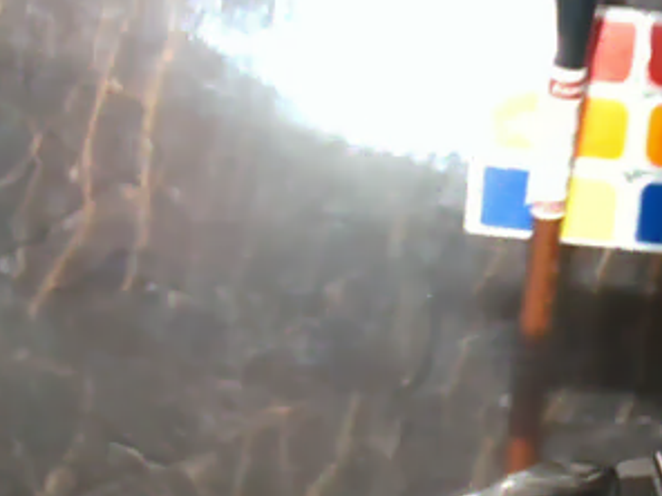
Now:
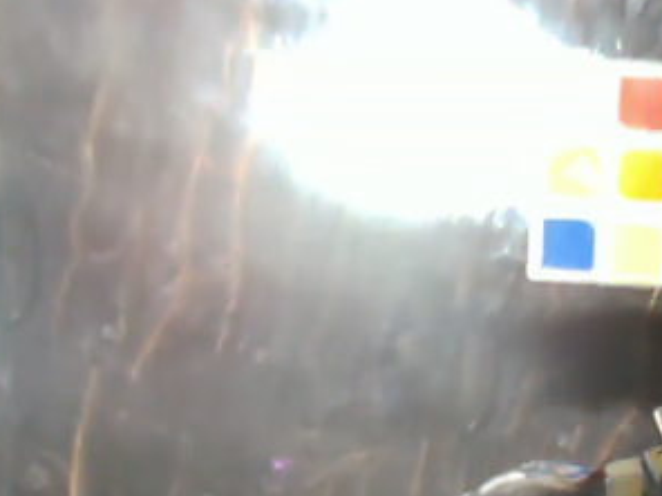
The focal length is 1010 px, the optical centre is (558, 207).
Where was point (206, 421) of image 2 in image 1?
[113, 366]
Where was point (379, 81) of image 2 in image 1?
[311, 4]
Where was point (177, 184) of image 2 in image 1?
[83, 107]
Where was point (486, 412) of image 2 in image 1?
[418, 368]
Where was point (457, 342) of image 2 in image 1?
[389, 294]
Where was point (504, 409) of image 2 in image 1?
[438, 367]
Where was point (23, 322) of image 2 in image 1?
out of view
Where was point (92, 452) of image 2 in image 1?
out of view
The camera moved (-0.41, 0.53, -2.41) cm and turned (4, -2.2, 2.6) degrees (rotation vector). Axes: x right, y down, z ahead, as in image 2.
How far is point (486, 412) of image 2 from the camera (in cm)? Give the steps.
In image 1: (418, 368)
Lens distortion: small
Without the rotation = (418, 368) rotated by (-4, 2.2, -2.6) degrees = (465, 446)
Disparity in y = 446 - 412 = 34 px
Pixels from centre = 446 - 207 = 239 px
Depth = (focal length · move down - pixels from centre · move ahead) / disparity = (1010 · 0.53 - 239 · (-2.41)) / 34 = (535.3 - (-575.99)) / 34 = 1111.29 / 34 = 32.7 cm
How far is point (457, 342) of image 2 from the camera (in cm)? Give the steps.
In image 1: (389, 294)
Lens distortion: small
Without the rotation = (389, 294) rotated by (-4, 2.2, -2.6) degrees = (433, 372)
Disparity in y = 372 - 342 = 30 px
Pixels from centre = 372 - 207 = 165 px
Depth = (focal length · move down - pixels from centre · move ahead) / disparity = (1010 · 0.53 - 165 · (-2.41)) / 30 = (535.3 - (-397.65)) / 30 = 932.95 / 30 = 31.1 cm
